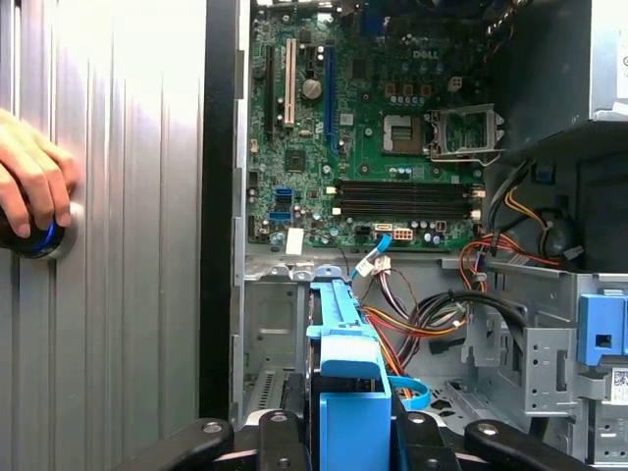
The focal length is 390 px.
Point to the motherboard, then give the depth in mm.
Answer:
(373, 147), 403 mm

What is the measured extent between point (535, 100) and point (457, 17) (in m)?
0.110

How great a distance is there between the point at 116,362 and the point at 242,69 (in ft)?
1.114

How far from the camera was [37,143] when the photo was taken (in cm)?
38.4

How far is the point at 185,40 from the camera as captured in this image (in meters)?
0.416

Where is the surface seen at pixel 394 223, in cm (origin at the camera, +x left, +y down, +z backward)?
(-8.4, -1.8, -40.2)

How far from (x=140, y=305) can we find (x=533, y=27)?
1.519 feet

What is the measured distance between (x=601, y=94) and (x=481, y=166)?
0.143 metres

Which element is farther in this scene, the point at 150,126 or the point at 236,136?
the point at 150,126

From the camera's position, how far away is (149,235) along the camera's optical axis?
418 mm

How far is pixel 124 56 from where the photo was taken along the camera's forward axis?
1.364ft

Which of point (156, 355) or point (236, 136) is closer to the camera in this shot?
point (236, 136)

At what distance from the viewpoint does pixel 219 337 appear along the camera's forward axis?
0.245m

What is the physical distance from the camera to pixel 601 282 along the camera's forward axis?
259 millimetres

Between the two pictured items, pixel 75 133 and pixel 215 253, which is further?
pixel 75 133

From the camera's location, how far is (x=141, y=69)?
0.416m

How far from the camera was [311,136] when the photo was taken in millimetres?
401

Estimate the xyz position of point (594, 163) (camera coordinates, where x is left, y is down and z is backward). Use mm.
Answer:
(-284, -78, -388)
